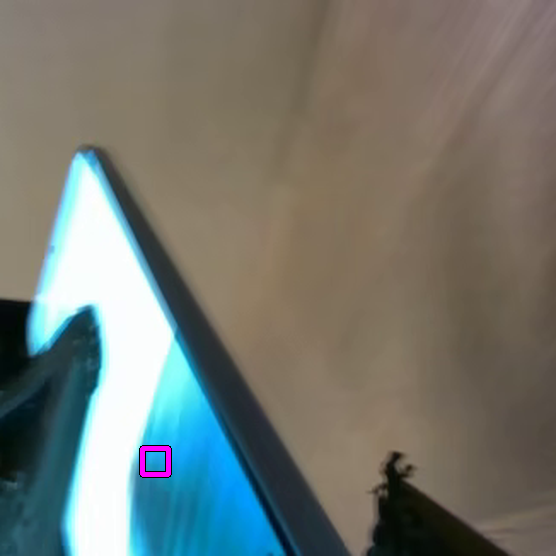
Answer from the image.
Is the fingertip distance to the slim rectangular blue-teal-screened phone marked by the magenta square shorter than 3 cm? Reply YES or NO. YES.
